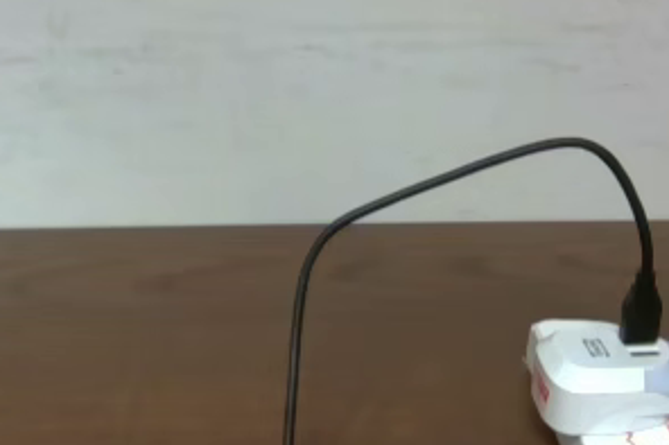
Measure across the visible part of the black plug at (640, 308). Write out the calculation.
Real span ≈ 3.4 cm
Endpoints: (640, 272), (640, 344)
Span in pixels = 344 - 272 = 72 px
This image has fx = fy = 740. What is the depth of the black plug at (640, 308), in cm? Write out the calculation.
Distance = focal length · real span / span in pixels = 740 · 3.4 / 72 = 34.9 cm
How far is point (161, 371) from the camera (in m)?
0.43
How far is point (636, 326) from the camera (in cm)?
33.9
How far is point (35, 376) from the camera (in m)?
0.43
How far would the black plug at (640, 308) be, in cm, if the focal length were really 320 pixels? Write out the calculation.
Distance = focal length · real span / span in pixels = 320 · 3.4 / 72 = 15.1 cm
